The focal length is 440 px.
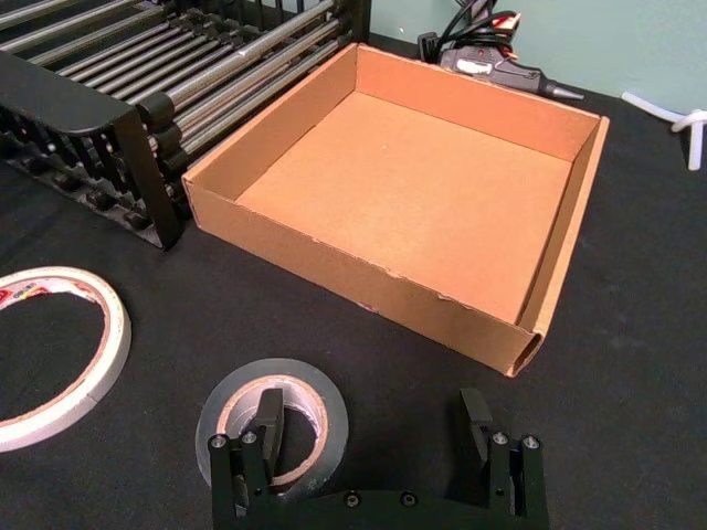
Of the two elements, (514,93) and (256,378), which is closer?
(256,378)

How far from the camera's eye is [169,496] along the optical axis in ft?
0.569

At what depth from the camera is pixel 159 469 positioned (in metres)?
0.180

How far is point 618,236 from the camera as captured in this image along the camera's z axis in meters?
0.280

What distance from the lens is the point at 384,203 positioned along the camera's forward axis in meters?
0.287

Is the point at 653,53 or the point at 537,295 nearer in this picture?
the point at 537,295

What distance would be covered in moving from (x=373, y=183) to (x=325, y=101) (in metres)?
0.089

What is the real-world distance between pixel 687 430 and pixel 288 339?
0.193 metres

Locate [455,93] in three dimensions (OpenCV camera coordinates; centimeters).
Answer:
(7.7, -13.9, 33.7)

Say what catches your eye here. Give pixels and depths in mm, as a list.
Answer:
- black box (134, 123): 195 mm
- white tape (106, 332): 205 mm
- silver tape (238, 393): 189 mm
- brown box (354, 277): 220 mm

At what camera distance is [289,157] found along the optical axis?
1.027 feet

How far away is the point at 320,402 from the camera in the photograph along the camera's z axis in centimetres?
18.9

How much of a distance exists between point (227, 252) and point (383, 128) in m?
0.166

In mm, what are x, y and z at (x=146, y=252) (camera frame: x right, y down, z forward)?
(-123, -11, 254)

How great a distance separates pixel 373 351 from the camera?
0.219 meters

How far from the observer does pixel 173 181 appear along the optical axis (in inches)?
9.51

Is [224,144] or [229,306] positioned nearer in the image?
[229,306]

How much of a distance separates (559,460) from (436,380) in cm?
6.2
